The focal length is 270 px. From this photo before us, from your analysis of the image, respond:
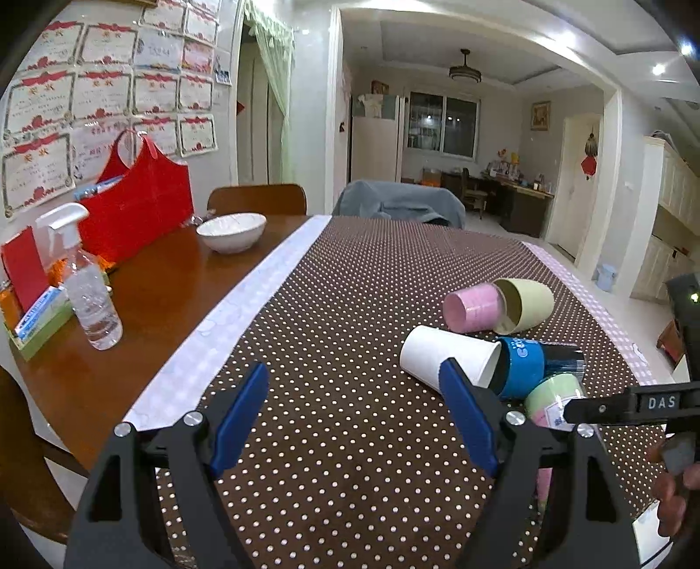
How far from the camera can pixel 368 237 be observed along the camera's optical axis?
638 mm

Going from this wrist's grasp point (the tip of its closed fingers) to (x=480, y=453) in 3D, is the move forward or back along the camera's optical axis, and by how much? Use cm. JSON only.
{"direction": "back", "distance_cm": 6.3}

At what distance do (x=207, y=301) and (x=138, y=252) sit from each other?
418mm

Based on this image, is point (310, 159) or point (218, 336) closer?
point (218, 336)

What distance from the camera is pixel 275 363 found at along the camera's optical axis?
0.28m

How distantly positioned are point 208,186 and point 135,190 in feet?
2.26

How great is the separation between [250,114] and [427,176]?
348.5cm

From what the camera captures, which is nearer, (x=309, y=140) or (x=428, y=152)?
(x=309, y=140)

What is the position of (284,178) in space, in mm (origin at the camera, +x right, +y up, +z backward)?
(-581, 989, -2136)

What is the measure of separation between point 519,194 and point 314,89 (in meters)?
3.02

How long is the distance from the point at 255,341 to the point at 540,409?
1.039 feet

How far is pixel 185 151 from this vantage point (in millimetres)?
899

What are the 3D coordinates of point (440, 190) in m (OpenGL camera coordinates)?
(0.344, 0.399, -0.957)

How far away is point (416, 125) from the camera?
409.4 cm

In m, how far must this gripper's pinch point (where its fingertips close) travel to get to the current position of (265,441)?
0.14

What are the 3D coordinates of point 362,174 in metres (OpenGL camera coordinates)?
(0.158, 1.683, -3.582)

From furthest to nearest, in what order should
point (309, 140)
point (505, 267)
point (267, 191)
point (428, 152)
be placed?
point (428, 152) > point (309, 140) > point (267, 191) > point (505, 267)

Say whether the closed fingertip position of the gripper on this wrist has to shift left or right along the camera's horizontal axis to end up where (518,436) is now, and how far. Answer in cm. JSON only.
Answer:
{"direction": "right", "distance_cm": 5.0}

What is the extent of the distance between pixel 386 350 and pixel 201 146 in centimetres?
127.5

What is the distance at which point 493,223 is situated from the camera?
370.5 centimetres

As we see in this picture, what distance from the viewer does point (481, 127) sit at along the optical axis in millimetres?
3853

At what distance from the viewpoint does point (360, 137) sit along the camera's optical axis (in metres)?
3.32

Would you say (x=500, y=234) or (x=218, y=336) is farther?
(x=500, y=234)

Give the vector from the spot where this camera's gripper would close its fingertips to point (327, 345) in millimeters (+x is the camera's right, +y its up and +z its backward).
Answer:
(-29, -28, -182)

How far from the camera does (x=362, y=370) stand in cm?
28.0

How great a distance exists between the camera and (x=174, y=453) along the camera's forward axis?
5.2cm

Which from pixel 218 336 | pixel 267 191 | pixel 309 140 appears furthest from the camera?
pixel 309 140
